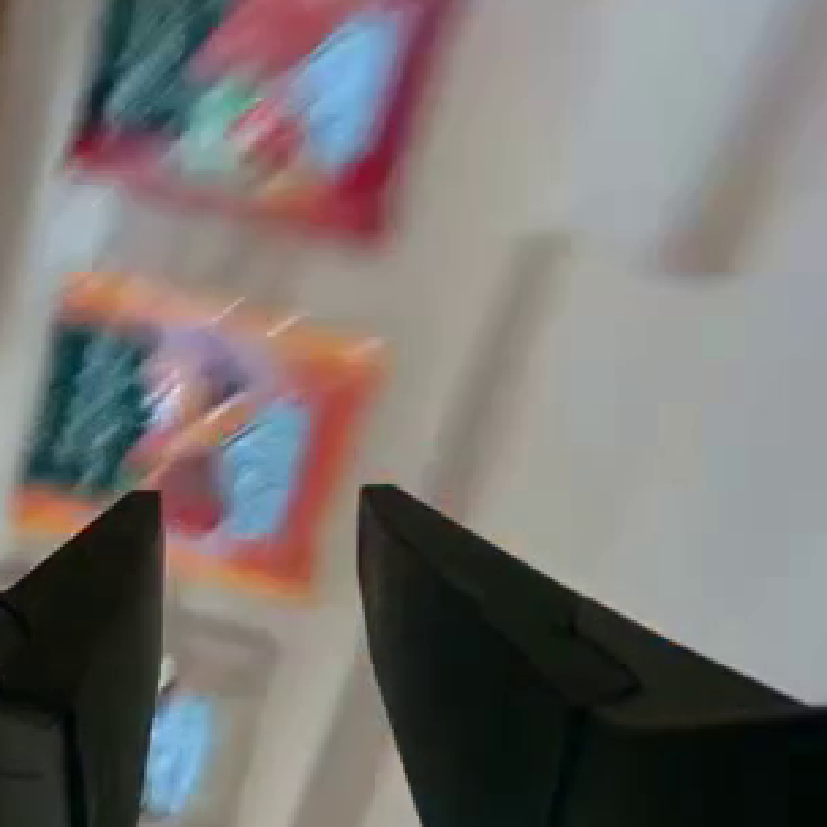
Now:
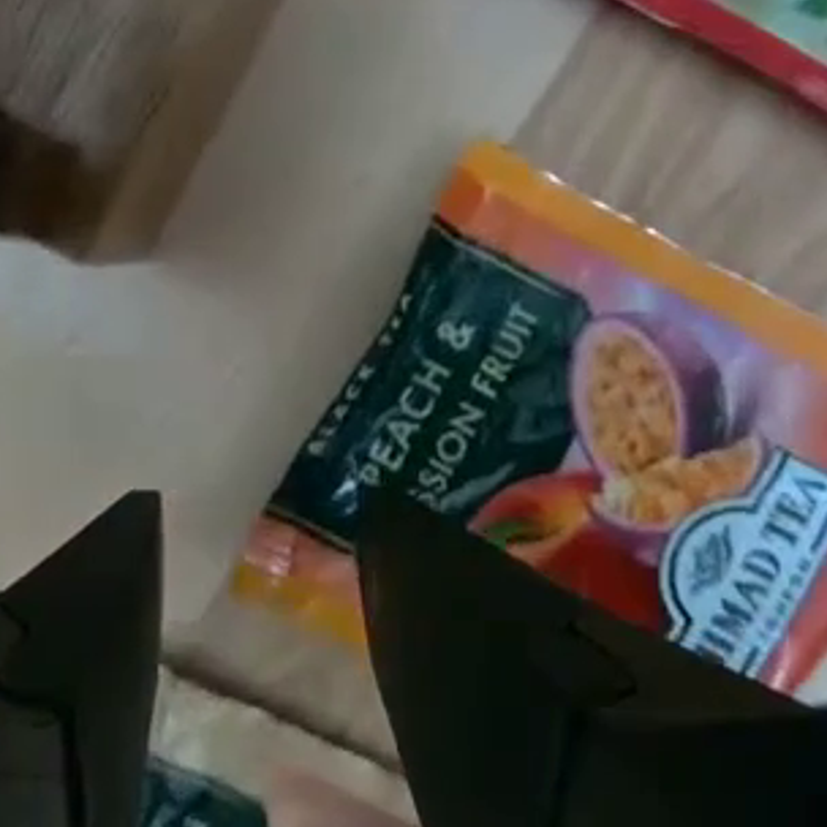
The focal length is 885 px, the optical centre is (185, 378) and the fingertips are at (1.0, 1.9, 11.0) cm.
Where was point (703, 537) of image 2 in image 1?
[235, 451]
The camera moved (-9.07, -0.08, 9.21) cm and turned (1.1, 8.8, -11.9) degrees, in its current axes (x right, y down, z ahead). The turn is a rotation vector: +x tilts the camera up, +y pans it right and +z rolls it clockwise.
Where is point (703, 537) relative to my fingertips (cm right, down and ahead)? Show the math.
In image 1: (235, 451)
Lens distortion: small
Corrected for the turn = (235, 451) rotated by (-1.1, -8.8, 11.9) degrees = (82, 463)
Shift in x = 82 - 703 = -621 px
Pixels from centre = 82 - 185 = -103 px
Depth = (focal length · move right - pixels from centre · move ahead) / shift = (885 · (-9.07) - (-103) · 9.21) / (-621) = (-8026.95 - (-948.63)) / (-621) = -7078.32 / (-621) = 11.4 cm
Right of the camera = (x - centre x) · depth / focal length = (703 - 185) · 11.4 / 885 = 6.7 cm
Down from the camera = (y - centre y) · depth / focal length = (537 - 378) · 11.4 / 885 = 2.0 cm
Offset = (right, down, depth) - fingertips = (6.7, 2.0, 11.4) - (1.0, 1.9, 11.0) = (5.7, 0.1, 0.4) cm
Between the fingers? no
